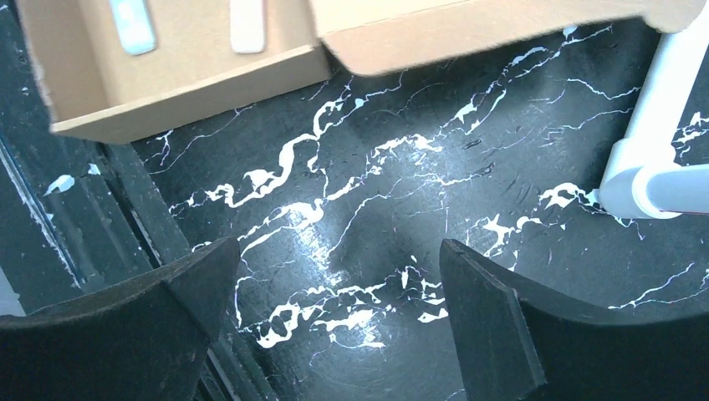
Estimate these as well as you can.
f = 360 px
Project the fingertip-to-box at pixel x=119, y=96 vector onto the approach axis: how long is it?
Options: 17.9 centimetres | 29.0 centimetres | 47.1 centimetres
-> 17.9 centimetres
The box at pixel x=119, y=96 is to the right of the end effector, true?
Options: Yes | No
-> No
